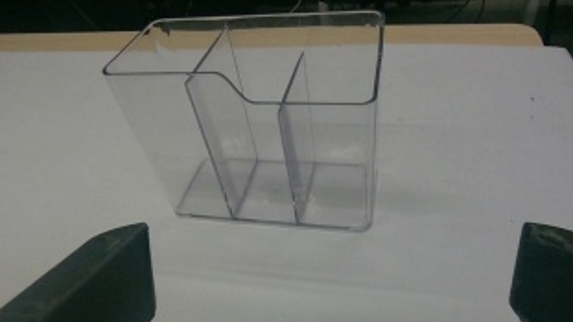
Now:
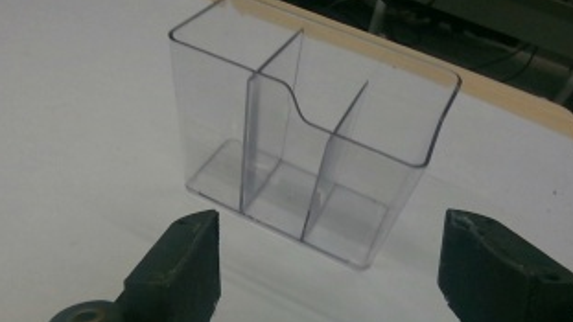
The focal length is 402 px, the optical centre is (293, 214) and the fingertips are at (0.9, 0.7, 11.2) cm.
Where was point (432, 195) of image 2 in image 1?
[414, 142]
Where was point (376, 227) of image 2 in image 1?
[364, 187]
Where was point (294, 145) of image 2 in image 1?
[266, 143]
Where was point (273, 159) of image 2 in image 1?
[250, 162]
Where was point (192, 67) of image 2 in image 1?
[134, 92]
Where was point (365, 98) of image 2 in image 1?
[307, 65]
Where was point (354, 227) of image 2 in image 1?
[345, 195]
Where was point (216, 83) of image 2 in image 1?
[162, 100]
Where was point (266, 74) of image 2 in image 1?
[200, 71]
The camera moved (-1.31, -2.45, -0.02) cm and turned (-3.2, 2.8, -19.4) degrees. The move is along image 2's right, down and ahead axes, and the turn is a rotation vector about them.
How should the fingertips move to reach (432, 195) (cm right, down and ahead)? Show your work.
In image 1: (414, 142)
Lens distortion: small
With the camera's turn undone = (414, 142) rotated by (3.2, -2.8, 19.4) degrees = (415, 161)
Shift in y = 161 - 195 = -34 px
Pixels from centre = 161 - 214 = -53 px
Depth = (focal length * move down - pixels from centre * move ahead) / shift = (402 * (-2.45) - (-53) * (-0.02)) / (-34) = (-984.9 - 1.06) / (-34) = -985.96 / (-34) = 29.0 cm
Right of the camera = (x - centre x) * depth / focal length = (432 - 293) * 29.0 / 402 = 10.0 cm
Down from the camera = (y - centre y) * depth / focal length = (195 - 214) * 29.0 / 402 = -1.4 cm
From the fingertips = (right, down, depth) - fingertips = (10.0, -1.4, 29.0) - (0.9, 0.7, 11.2) = (9.1, -2.1, 17.8) cm
Would the fingertips close on that exact spot? no
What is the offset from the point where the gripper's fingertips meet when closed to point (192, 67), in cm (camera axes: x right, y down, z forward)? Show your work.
In image 1: (134, 92)
Lens distortion: small
With the camera's turn undone = (134, 92) rotated by (3.2, -2.8, 19.4) degrees = (163, 13)
Shift in y = 13 - 67 = -54 px
Pixels from centre = 13 - 214 = -201 px
Depth = (focal length * move down - pixels from centre * move ahead) / shift = (402 * (-2.45) - (-201) * (-0.02)) / (-54) = (-984.9 - 4.02) / (-54) = -988.92 / (-54) = 18.3 cm
Right of the camera = (x - centre x) * depth / focal length = (192 - 293) * 18.3 / 402 = -4.6 cm
Down from the camera = (y - centre y) * depth / focal length = (67 - 214) * 18.3 / 402 = -6.7 cm
From the fingertips = (right, down, depth) - fingertips = (-4.6, -6.7, 18.3) - (0.9, 0.7, 11.2) = (-5.5, -7.4, 7.1) cm
Would the fingertips close on that exact spot? no
